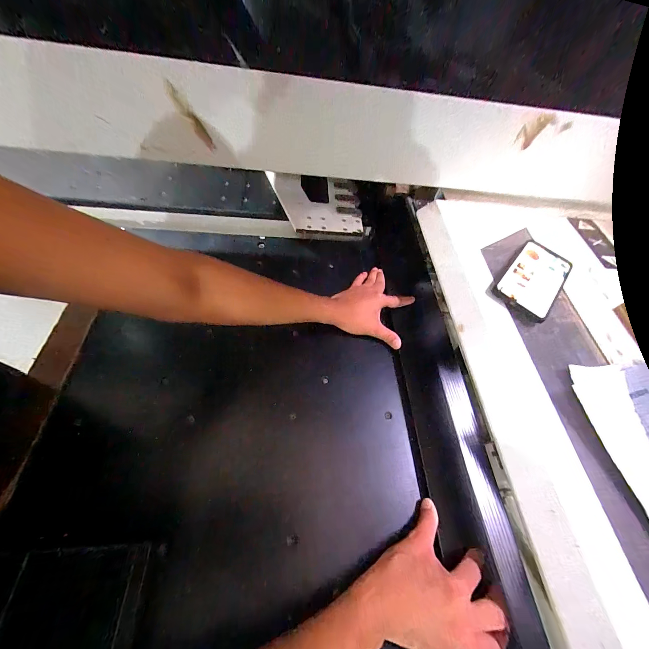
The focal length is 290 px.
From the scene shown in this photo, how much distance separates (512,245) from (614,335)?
20.5cm

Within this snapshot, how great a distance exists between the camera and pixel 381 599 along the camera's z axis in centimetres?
28.3

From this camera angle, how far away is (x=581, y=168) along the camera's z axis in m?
0.569

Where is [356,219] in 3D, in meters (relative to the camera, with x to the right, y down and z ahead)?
(0.076, -0.248, 0.679)

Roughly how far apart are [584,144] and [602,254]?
212 mm

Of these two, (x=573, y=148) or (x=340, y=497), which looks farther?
(x=573, y=148)

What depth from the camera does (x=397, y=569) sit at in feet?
0.988

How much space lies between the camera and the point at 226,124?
0.437 metres

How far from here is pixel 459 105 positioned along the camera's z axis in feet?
1.578

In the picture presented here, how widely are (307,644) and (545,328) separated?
459 millimetres

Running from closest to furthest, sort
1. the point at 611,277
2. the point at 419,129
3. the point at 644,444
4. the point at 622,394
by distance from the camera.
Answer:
1. the point at 644,444
2. the point at 622,394
3. the point at 419,129
4. the point at 611,277

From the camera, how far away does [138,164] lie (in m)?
0.713

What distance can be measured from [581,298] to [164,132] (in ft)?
2.327

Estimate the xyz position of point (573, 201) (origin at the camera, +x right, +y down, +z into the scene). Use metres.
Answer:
(0.563, -0.278, 0.650)

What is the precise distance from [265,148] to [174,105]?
131 mm

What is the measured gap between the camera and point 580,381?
36.3 cm

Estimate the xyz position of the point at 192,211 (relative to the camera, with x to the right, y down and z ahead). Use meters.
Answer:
(-0.310, -0.264, 0.673)

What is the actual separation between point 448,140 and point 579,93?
0.853 feet

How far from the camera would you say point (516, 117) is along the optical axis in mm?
478

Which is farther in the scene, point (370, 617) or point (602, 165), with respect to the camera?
point (602, 165)

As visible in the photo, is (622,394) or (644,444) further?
(622,394)

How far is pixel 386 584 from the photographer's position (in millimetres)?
290

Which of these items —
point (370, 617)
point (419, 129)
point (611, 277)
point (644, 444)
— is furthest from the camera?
point (611, 277)
